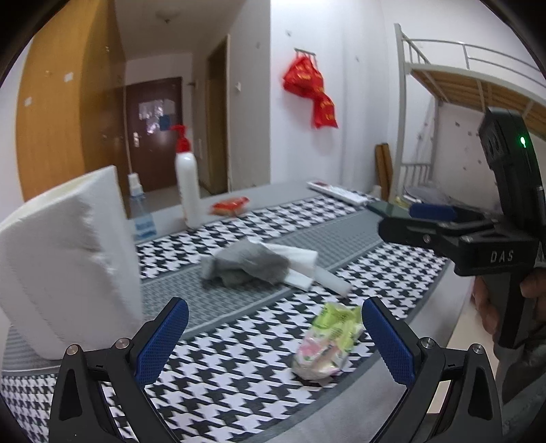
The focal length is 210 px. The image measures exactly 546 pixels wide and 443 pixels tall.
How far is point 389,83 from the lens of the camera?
1687 mm

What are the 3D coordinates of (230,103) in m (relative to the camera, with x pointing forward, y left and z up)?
(1.713, 0.426, 1.293)

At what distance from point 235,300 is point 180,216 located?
0.295m

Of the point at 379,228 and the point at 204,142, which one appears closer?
the point at 379,228

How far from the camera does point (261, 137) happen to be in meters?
1.439

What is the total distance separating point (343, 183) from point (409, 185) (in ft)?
2.200

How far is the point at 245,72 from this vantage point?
4.399 feet

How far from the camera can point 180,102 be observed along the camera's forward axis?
2.832m

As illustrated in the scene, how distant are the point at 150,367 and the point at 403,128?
5.160 feet

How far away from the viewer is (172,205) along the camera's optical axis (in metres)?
2.590

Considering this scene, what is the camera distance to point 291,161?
1.525 meters

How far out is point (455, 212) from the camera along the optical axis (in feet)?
0.527

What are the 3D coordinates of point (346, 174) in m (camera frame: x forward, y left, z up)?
(1.898, -0.694, 0.608)

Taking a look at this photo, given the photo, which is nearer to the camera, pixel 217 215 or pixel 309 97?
pixel 217 215

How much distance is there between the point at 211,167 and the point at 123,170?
4.698ft

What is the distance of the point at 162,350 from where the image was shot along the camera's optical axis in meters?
0.074

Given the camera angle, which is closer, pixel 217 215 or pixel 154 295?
pixel 154 295
